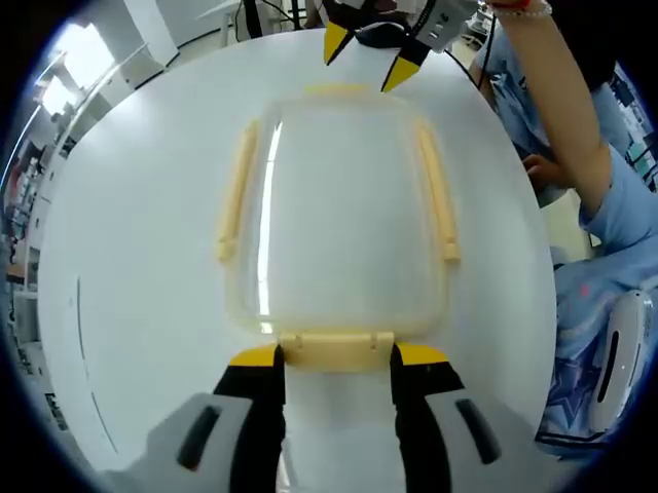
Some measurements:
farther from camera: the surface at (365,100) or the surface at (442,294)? the surface at (365,100)
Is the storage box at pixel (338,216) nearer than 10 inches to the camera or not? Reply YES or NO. YES
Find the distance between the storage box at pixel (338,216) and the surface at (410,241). about 2.0 inches
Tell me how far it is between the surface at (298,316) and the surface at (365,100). about 7.7 inches
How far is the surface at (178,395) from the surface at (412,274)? about 8.0 inches
